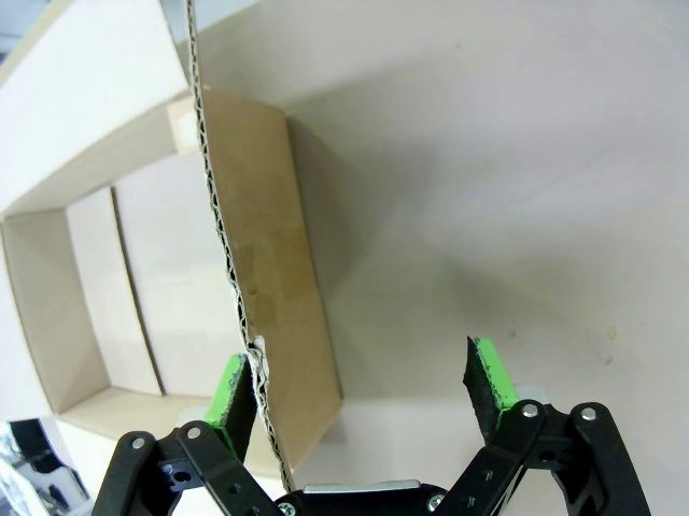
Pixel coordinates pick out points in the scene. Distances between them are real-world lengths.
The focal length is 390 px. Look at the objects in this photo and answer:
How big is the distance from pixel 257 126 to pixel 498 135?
16.1 cm

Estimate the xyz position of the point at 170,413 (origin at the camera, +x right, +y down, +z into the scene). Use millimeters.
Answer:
(-176, 148, 352)

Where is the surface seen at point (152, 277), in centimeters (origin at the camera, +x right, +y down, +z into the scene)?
(-19.9, 1.2, 37.2)

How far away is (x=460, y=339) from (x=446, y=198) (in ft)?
0.335

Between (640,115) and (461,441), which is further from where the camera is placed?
(461,441)

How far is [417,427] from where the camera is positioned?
30.2 centimetres

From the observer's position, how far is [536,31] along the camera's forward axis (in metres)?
0.214

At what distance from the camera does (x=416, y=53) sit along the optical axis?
0.248 metres

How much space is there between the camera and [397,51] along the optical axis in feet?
0.825

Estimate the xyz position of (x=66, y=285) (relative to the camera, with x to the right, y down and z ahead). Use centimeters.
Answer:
(-35.7, 2.4, 41.4)

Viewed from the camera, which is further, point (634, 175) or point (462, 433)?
point (462, 433)

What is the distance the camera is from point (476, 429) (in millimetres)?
284

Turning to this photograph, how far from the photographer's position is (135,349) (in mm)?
407

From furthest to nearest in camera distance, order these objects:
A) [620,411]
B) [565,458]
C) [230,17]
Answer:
[230,17] > [620,411] > [565,458]

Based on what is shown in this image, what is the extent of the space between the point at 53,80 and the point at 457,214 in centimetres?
31.2

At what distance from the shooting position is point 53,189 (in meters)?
0.299

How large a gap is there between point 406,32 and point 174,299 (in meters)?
0.316

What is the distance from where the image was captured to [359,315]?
0.987 feet

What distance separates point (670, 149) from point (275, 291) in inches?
11.33

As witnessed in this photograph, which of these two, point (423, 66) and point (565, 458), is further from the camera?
point (423, 66)

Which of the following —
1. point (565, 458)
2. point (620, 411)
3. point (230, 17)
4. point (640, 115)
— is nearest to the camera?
point (565, 458)

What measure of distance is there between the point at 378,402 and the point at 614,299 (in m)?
0.201

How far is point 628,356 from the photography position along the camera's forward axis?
23.0cm
